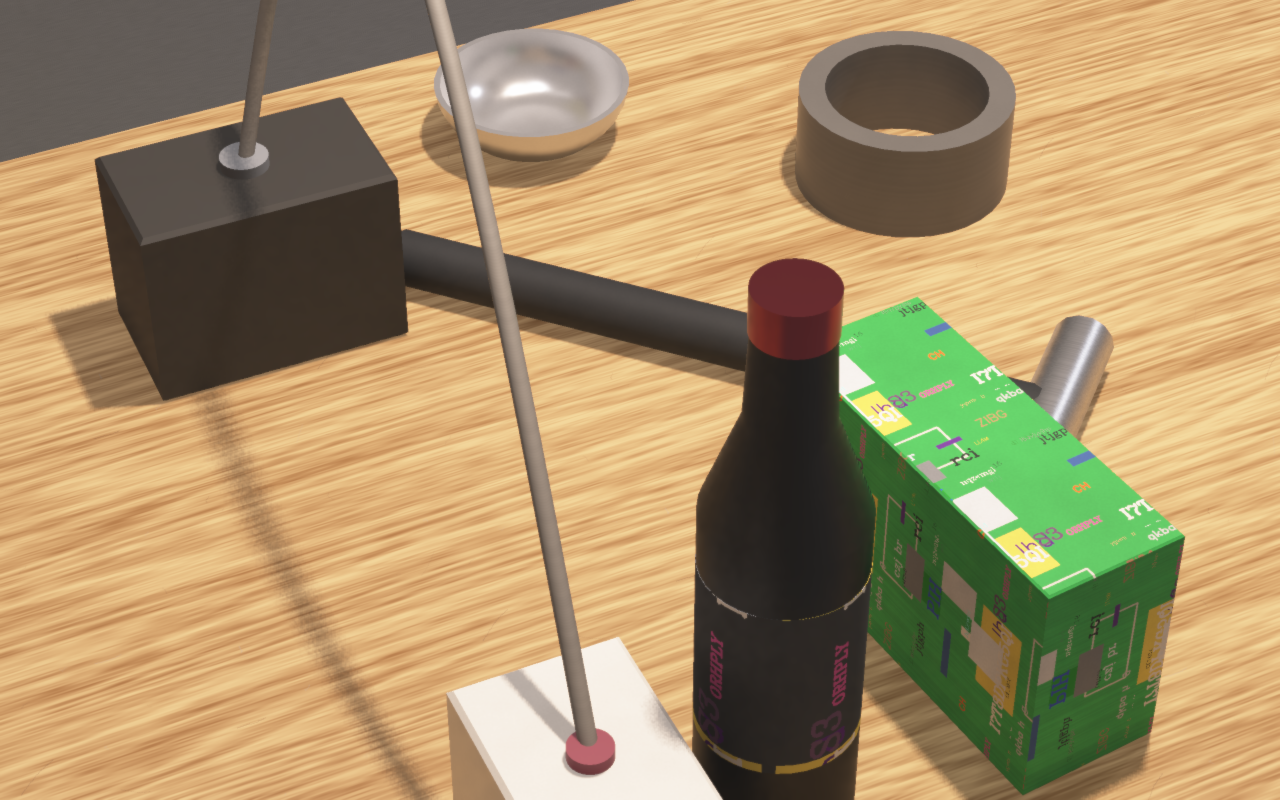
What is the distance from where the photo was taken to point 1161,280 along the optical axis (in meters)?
1.23

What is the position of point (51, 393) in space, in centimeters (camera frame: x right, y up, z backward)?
(-25.2, 0.3, -117.3)

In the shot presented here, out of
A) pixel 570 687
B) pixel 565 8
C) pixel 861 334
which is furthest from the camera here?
pixel 565 8

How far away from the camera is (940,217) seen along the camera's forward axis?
4.113 feet

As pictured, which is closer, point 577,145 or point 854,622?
point 854,622

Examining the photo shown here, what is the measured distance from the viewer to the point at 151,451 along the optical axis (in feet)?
3.75

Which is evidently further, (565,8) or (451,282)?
(565,8)

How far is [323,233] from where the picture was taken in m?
1.15

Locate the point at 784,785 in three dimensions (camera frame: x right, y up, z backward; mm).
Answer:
(51, -135, -958)

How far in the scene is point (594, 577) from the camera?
1.09 m

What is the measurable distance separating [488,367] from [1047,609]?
1.098 ft

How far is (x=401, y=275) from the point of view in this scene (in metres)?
1.18

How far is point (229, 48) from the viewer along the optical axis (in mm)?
2505

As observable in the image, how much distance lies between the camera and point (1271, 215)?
4.171 feet

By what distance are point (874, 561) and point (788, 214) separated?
0.915ft

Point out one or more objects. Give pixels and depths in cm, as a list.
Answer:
- box [1003, 552]: 95.0 cm

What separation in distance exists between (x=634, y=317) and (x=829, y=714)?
0.943 ft

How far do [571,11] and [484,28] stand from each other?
0.09m
